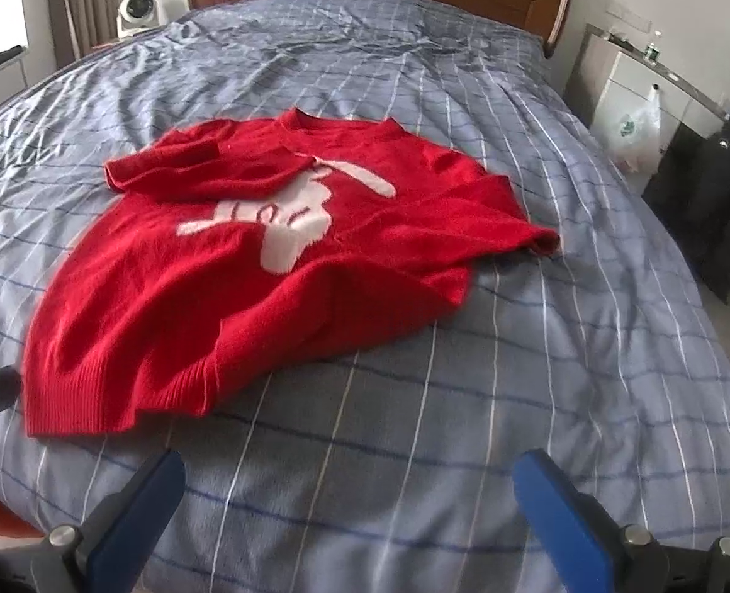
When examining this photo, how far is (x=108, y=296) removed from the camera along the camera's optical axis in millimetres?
244

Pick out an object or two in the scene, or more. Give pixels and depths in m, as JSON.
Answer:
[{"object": "plastic bag", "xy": [639, 127], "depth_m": 1.145}]

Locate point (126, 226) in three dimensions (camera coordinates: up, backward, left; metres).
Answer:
(0.069, -0.298, 0.211)

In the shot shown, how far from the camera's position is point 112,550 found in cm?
5.7

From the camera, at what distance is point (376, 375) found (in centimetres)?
24.0

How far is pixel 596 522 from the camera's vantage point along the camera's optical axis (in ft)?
0.216

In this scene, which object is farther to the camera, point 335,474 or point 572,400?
point 572,400

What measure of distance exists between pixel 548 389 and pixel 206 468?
0.237m

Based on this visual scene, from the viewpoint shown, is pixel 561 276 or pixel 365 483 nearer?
pixel 365 483

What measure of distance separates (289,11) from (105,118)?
3.344ft

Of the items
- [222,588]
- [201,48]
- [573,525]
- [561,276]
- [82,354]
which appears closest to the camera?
[573,525]

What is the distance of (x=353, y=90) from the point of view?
0.604m

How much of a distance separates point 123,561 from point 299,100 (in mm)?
609

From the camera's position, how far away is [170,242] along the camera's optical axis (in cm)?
27.2

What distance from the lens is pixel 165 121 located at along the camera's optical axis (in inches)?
18.46

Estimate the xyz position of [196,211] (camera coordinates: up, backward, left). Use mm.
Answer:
(80, -325, 151)

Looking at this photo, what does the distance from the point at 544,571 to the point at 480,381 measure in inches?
5.35

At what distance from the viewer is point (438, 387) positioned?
0.243 metres
